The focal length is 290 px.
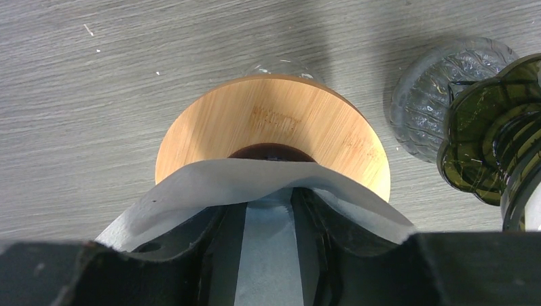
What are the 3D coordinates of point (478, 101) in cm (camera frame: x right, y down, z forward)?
(12.1, -3.0, 16.6)

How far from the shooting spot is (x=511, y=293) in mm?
30

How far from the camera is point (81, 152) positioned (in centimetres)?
31.6

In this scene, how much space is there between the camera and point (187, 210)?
4.17 inches

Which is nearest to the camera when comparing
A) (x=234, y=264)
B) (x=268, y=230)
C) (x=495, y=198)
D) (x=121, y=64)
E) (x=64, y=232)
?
(x=234, y=264)

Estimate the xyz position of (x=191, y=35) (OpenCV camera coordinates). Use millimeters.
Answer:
(-69, -103, 257)

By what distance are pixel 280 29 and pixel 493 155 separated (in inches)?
7.19

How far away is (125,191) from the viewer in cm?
33.4

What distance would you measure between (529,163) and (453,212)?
233 millimetres

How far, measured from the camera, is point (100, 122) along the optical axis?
299 millimetres

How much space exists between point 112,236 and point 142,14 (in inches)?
8.61

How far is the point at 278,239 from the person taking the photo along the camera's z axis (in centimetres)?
13.6

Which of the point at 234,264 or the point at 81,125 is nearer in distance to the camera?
the point at 234,264

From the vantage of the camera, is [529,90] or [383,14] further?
[383,14]

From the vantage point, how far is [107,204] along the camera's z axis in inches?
13.52

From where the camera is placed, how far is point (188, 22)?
253 millimetres

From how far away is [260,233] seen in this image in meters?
0.135

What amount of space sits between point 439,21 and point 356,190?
0.663 ft

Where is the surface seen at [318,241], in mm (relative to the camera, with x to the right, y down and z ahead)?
(12, 22, 74)

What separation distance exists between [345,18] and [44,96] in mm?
295

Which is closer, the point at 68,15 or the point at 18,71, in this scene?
the point at 68,15

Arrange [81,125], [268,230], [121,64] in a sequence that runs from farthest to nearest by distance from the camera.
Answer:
[81,125] > [121,64] > [268,230]

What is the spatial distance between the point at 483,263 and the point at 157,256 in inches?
1.59
